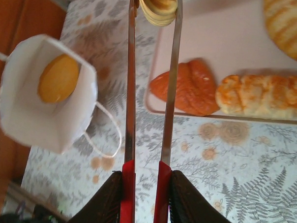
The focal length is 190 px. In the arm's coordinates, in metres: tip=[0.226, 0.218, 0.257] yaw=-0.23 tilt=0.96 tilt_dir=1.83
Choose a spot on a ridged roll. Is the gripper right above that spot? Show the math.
Ridged roll: at (157, 9)
Spot straight below the gripper: (146, 180)
Gap right in the image: about -0.001 m
Gap up in the image: about 0.135 m
Image right, in the arm's axes = (cos(yaw), sin(yaw)) = (cos(-0.23), sin(-0.23)) = (0.974, -0.228)
Image up, in the arm's axes = (-sin(yaw), cos(yaw)) = (0.228, 0.974)
Move = gap right * image right + gap up * image up = -0.001 * (0.974, -0.228) + 0.135 * (0.228, 0.974) = (0.030, 0.132) m
New position = tip + move = (0.226, 0.218) + (0.030, 0.132) = (0.256, 0.350) m
Length of the move = sqrt(0.030^2 + 0.132^2) = 0.135 m
Lined up (within 0.02 m)? 0.135 >= 0.02, so no
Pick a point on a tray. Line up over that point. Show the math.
Tray: at (220, 41)
Spot straight below the gripper: (146, 180)
Gap right in the image: about 0.015 m
Gap up in the image: about 0.245 m
Image right, in the arm's axes = (cos(yaw), sin(yaw)) = (cos(-0.23), sin(-0.23)) = (0.974, -0.228)
Image up, in the arm's axes = (-sin(yaw), cos(yaw)) = (0.228, 0.974)
Move = gap right * image right + gap up * image up = 0.015 * (0.974, -0.228) + 0.245 * (0.228, 0.974) = (0.070, 0.235) m
New position = tip + move = (0.226, 0.218) + (0.070, 0.235) = (0.296, 0.453) m
Length of the move = sqrt(0.070^2 + 0.235^2) = 0.245 m
Already lined up (within 0.02 m)? 0.245 >= 0.02, so no
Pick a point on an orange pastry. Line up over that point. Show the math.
Orange pastry: at (185, 87)
Spot straight below the gripper: (146, 180)
Gap right in the image: about -0.046 m, after correcting for the viewing angle (in raw pixels, the point is right of the landing spot)
Gap up in the image: about 0.149 m
Image right, in the arm's axes = (cos(yaw), sin(yaw)) = (cos(-0.23), sin(-0.23)) = (0.974, -0.228)
Image up, in the arm's axes = (-sin(yaw), cos(yaw)) = (0.228, 0.974)
Move = gap right * image right + gap up * image up = -0.046 * (0.974, -0.228) + 0.149 * (0.228, 0.974) = (-0.011, 0.156) m
New position = tip + move = (0.226, 0.218) + (-0.011, 0.156) = (0.215, 0.374) m
Length of the move = sqrt((-0.011)^2 + 0.156^2) = 0.156 m
Already lined up (within 0.02 m)? 0.156 >= 0.02, so no
